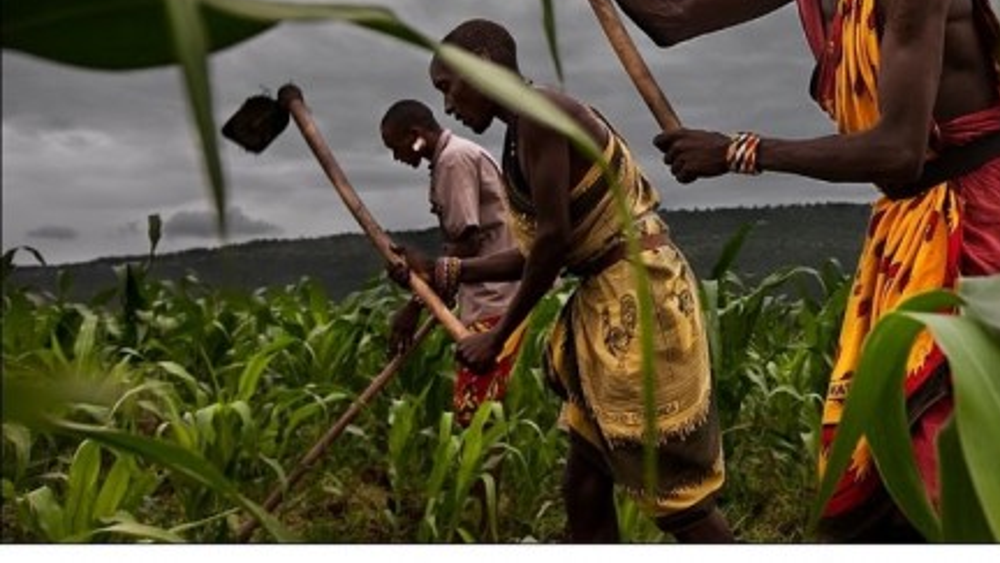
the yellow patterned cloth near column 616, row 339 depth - 16.0 ft
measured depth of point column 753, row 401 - 21.9 ft
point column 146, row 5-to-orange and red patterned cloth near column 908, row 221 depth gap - 6.0 ft
